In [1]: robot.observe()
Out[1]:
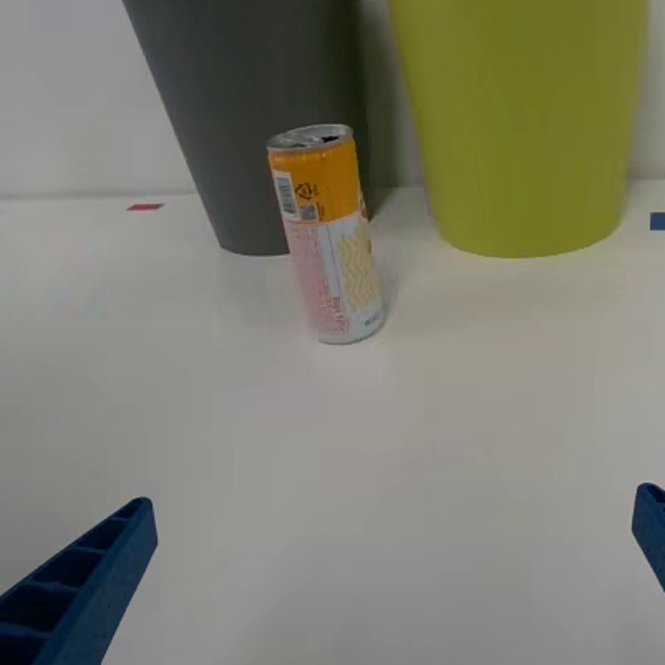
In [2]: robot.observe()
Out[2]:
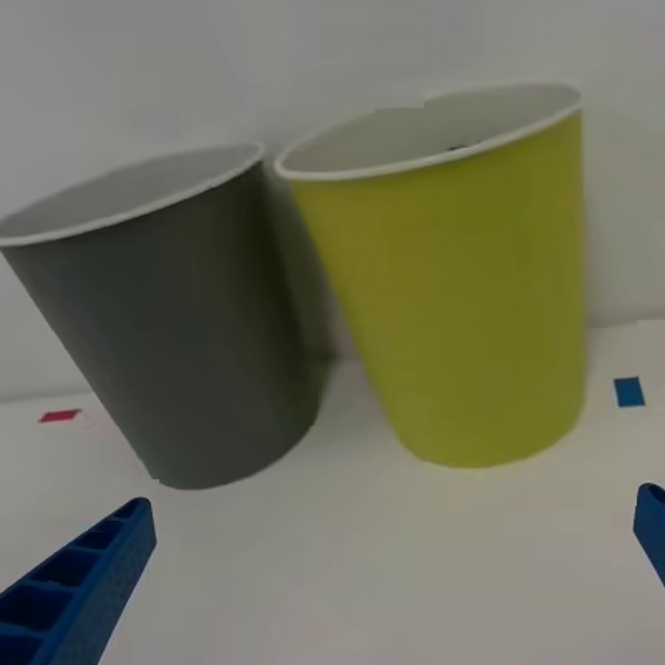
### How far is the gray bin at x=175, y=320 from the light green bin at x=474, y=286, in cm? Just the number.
20.0

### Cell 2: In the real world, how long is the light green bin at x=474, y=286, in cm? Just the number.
27.9

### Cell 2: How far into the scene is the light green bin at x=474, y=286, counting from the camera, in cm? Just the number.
38.3

